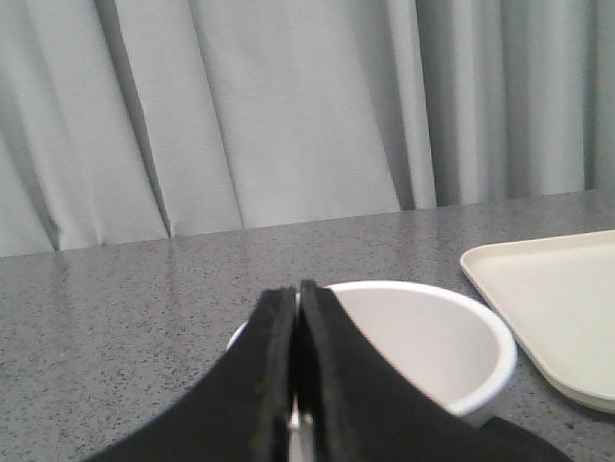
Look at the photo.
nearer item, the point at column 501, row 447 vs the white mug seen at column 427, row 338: the point at column 501, row 447
